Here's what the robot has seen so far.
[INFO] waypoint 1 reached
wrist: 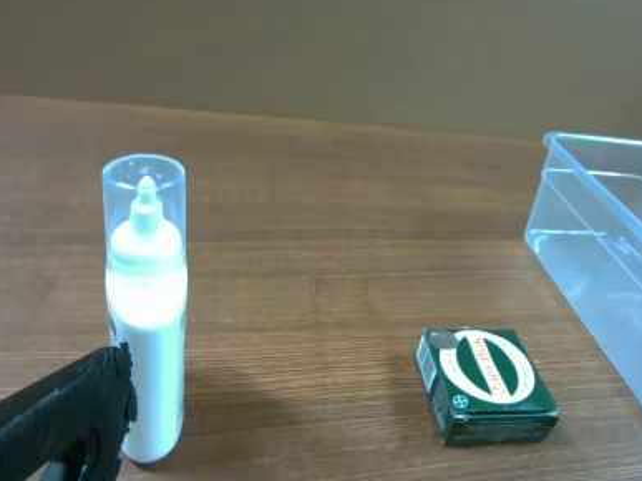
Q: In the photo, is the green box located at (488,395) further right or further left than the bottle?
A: right
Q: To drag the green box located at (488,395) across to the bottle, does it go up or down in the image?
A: up
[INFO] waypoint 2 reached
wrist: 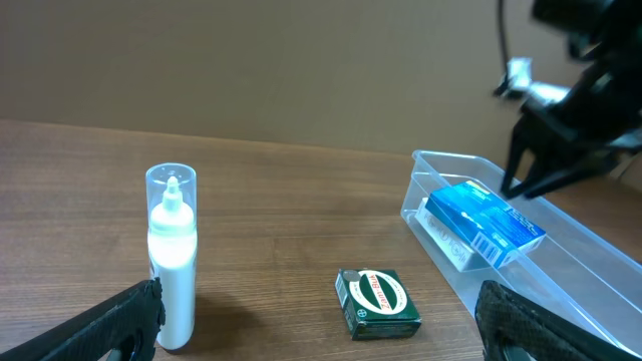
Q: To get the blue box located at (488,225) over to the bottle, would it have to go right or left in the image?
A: left
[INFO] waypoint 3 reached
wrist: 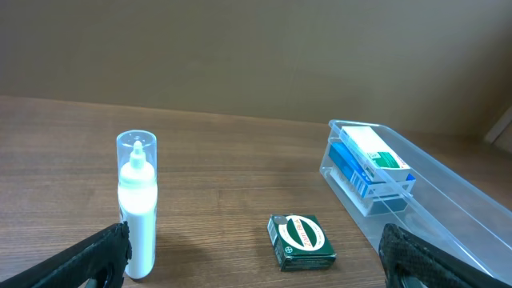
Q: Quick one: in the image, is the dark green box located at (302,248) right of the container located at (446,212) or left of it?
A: left
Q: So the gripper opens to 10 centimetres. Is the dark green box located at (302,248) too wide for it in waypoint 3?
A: No.
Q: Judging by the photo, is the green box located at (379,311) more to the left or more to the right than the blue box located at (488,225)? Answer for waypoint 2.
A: left
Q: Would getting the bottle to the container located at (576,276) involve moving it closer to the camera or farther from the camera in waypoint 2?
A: farther
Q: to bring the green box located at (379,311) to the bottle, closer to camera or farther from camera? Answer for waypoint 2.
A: closer
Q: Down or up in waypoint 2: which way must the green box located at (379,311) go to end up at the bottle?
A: up
